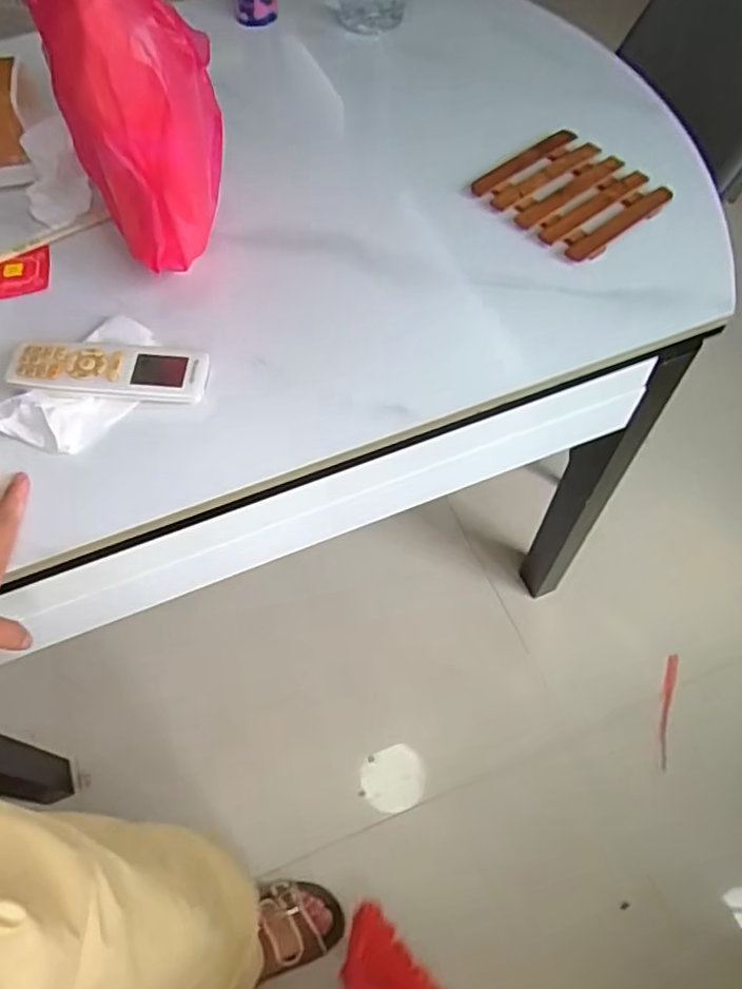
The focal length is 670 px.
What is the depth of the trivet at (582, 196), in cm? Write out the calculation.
Edge pixels: (469, 187), (672, 196)
Real size ~ 20.7 cm
Size in pixels = sqrt((672 - 469)**2 + (196 - 187)**2) = 203 px
Distance from the camera = focal length * real size / size in pixels = 670 * 20.7 / 203 = 68.3 cm
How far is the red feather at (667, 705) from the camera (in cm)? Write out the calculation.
Edge pixels: (675, 654), (661, 770)
Real size ~ 20.5 cm
Size in pixels = sqrt((675 - 661)**2 + (770 - 654)**2) = 117 px
Distance from the camera = focal length * real size / size in pixels = 670 * 20.5 / 117 = 117.4 cm
